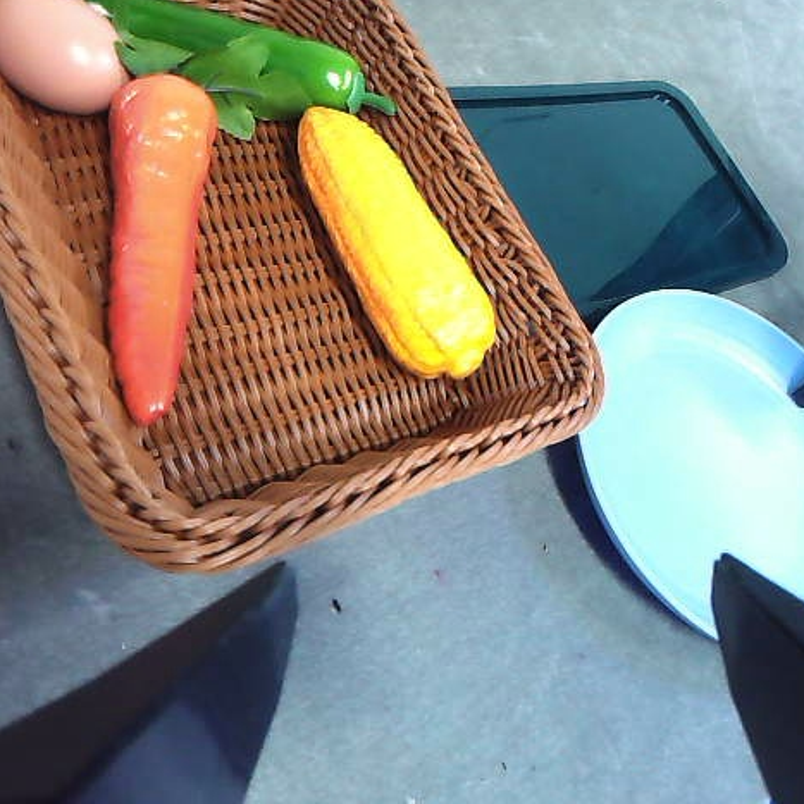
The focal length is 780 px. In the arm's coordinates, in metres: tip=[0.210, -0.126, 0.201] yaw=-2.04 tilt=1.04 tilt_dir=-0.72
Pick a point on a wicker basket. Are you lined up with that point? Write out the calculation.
Wicker basket: pixel (340, 443)
Spot straight below the gripper: (294, 783)
Error right in the image ≈ -0.006 m (measured parallel to the ground, though from here the point appears right of the landing spot)
Error up in the image ≈ 0.117 m
Image right, in the arm's axes = (cos(yaw), sin(yaw)) = (cos(-2.04), sin(-2.04)) = (-0.452, -0.892)
Image up, in the arm's axes = (-sin(yaw), cos(yaw)) = (0.892, -0.452)
Move = error right × image right + error up × image up = -0.006 × (-0.452, -0.892) + 0.117 × (0.892, -0.452) = (0.107, -0.048) m
Goal = tip + move = (0.210, -0.126) + (0.107, -0.048) = (0.317, -0.174) m
Length of the move = √(0.107² + (-0.048)²) = 0.117 m
Lined up (within 0.02 m)? 0.117 ≥ 0.02, so no
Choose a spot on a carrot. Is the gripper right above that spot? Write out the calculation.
Carrot: pixel (154, 228)
Spot straight below the gripper: (294, 783)
Error right in the image ≈ -0.088 m
Error up in the image ≈ 0.167 m
Image right, in the arm's axes = (cos(yaw), sin(yaw)) = (cos(-2.04), sin(-2.04)) = (-0.452, -0.892)
Image up, in the arm's axes = (-sin(yaw), cos(yaw)) = (0.892, -0.452)
Move = error right × image right + error up × image up = -0.088 × (-0.452, -0.892) + 0.167 × (0.892, -0.452) = (0.189, 0.003) m
Goal = tip + move = (0.210, -0.126) + (0.189, 0.003) = (0.399, -0.123) m
Length of the move = √(0.189² + 0.003²) = 0.189 m
Lined up (within 0.02 m)? 0.189 ≥ 0.02, so no
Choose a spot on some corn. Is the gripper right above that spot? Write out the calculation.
Corn: pixel (395, 247)
Spot straight below the gripper: (294, 783)
Error right in the image ≈ -0.002 m
Error up in the image ≈ 0.184 m
Image right, in the arm's axes = (cos(yaw), sin(yaw)) = (cos(-2.04), sin(-2.04)) = (-0.452, -0.892)
Image up, in the arm's axes = (-sin(yaw), cos(yaw)) = (0.892, -0.452)
Move = error right × image right + error up × image up = -0.002 × (-0.452, -0.892) + 0.184 × (0.892, -0.452) = (0.165, -0.081) m
Goal = tip + move = (0.210, -0.126) + (0.165, -0.081) = (0.375, -0.207) m
Length of the move = √(0.165² + (-0.081)²) = 0.184 m
Lined up (within 0.02 m)? 0.184 ≥ 0.02, so no
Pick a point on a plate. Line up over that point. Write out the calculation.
Plate: pixel (717, 443)
Spot straight below the gripper: (294, 783)
Error right in the image ≈ 0.197 m
Error up in the image ≈ 0.177 m
Image right, in the arm's axes = (cos(yaw), sin(yaw)) = (cos(-2.04), sin(-2.04)) = (-0.452, -0.892)
Image up, in the arm's axes = (-sin(yaw), cos(yaw)) = (0.892, -0.452)
Move = error right × image right + error up × image up = 0.197 × (-0.452, -0.892) + 0.177 × (0.892, -0.452) = (0.069, -0.256) m
Goal = tip + move = (0.210, -0.126) + (0.069, -0.256) = (0.279, -0.382) m
Length of the move = √(0.069² + (-0.256)²) = 0.265 m
Lined up before the move (within 0.02 m)? 0.265 ≥ 0.02, so no
